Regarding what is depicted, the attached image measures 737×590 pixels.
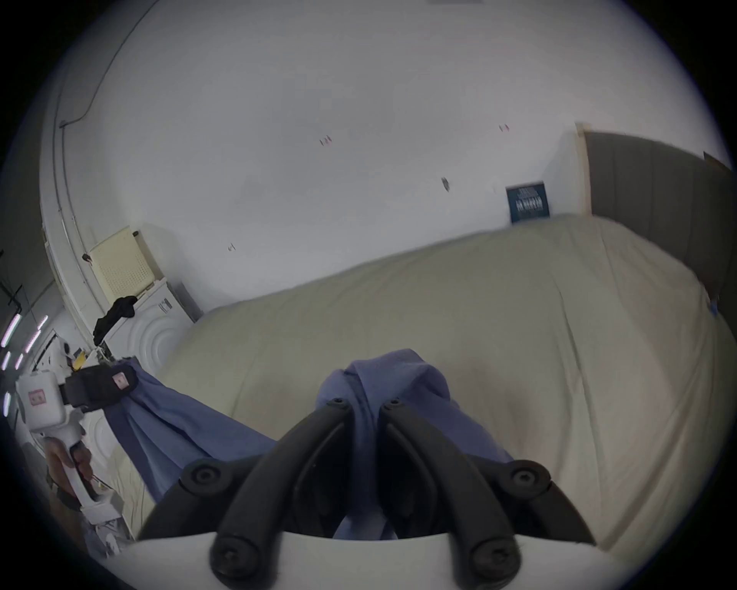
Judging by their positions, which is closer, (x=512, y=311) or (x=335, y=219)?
(x=512, y=311)

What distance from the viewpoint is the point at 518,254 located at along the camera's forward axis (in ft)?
1.575

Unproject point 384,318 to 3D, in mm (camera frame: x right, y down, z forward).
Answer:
(36, 52, 487)

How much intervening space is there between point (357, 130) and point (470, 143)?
0.380 meters

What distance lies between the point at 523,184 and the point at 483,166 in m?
0.176

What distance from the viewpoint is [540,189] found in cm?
58.8

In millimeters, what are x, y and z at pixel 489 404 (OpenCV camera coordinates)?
(164, 147, 243)

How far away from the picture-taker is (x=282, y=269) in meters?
0.940

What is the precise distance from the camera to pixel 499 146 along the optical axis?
1.788ft

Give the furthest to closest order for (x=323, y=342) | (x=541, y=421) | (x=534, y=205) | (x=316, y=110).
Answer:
(x=534, y=205) > (x=316, y=110) > (x=323, y=342) > (x=541, y=421)

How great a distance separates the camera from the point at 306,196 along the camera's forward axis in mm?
744

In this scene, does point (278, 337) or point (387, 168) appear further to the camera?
point (387, 168)

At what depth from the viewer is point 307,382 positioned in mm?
405

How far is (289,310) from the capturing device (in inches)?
27.79

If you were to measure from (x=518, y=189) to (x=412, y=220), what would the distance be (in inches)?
16.78

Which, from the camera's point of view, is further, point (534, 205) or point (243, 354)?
point (534, 205)

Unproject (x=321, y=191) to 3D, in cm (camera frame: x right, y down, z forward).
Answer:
(-17.1, -38.1, 72.8)

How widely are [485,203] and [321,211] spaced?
0.608 meters

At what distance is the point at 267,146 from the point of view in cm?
64.0

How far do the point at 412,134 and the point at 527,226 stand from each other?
49.0 cm

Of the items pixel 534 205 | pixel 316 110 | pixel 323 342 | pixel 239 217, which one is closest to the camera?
pixel 323 342

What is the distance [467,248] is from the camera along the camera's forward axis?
2.003ft

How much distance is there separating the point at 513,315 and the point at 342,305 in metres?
0.424
